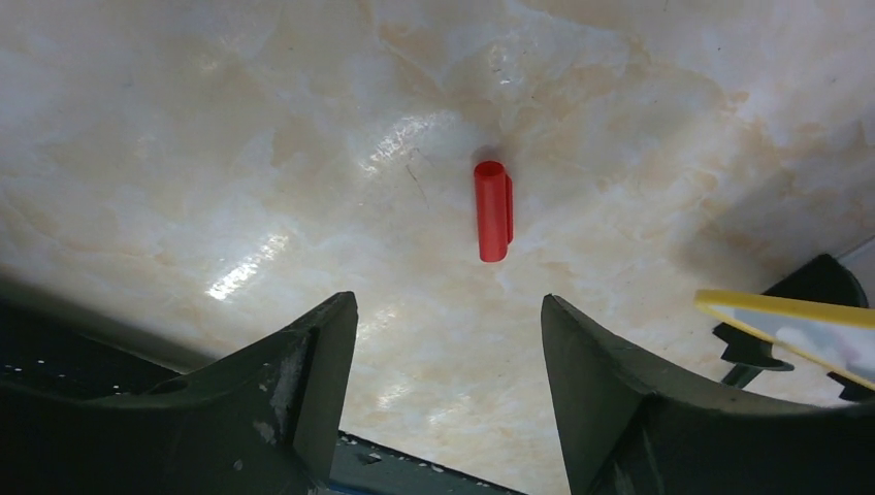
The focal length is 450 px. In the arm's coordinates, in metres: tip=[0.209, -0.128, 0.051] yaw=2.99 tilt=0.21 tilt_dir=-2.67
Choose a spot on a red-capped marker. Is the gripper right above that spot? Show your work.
Red-capped marker: at (493, 186)
Spot straight below the gripper: (428, 229)
Gap right in the picture ≈ 0.023 m
Gap up in the picture ≈ 0.025 m
Picture right, in the arm's axes = (cos(yaw), sin(yaw)) = (cos(2.99), sin(2.99)) = (-0.989, 0.151)
Picture up, in the arm's axes = (-sin(yaw), cos(yaw)) = (-0.151, -0.989)
Move = gap right × picture right + gap up × picture up = 0.023 × (-0.989, 0.151) + 0.025 × (-0.151, -0.989) = (-0.027, -0.021) m
New position = tip + move = (0.209, -0.128) + (-0.027, -0.021) = (0.182, -0.149) m
Distance to move = √((-0.027)² + (-0.021)²) = 0.034 m
Lined up (within 0.02 m)? 0.034 ≥ 0.02, so no
